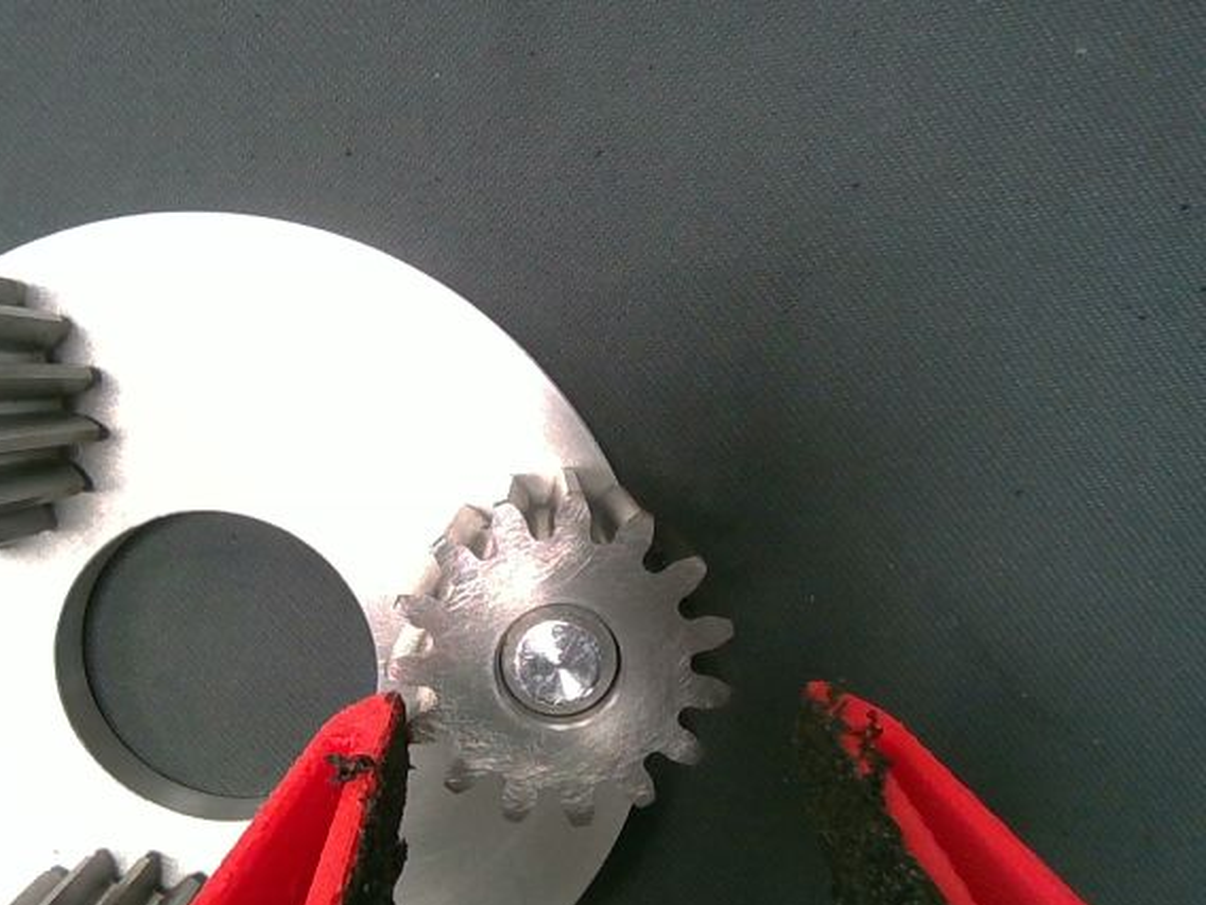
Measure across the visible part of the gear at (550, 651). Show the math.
Real size ≈ 3.8 cm
Opposite edges: (435, 546), (662, 753)
Size in pixels = √((662 − 435)² + (753 − 546)²) = 307 px
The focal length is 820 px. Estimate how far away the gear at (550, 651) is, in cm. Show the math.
Depth = focal length × real size ÷ size in pixels = 820 × 3.8 ÷ 307 = 10.1 cm
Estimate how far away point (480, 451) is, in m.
0.12
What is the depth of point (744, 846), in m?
0.14
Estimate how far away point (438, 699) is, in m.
0.10
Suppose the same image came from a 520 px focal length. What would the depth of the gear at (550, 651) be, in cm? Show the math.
Depth = focal length × real size ÷ size in pixels = 520 × 3.8 ÷ 307 = 6.4 cm
